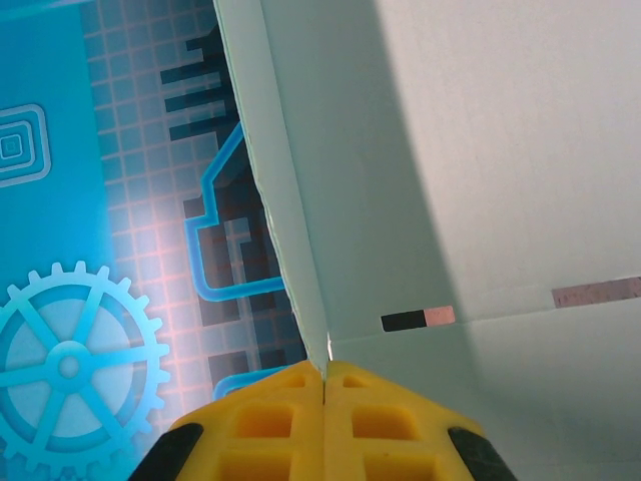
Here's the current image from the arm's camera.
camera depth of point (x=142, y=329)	21 in
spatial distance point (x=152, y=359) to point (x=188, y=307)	3 in
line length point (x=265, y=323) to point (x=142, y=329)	7 in
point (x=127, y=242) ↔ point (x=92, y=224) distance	2 in
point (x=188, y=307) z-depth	21 in
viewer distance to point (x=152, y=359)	21 in
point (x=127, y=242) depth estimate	21 in
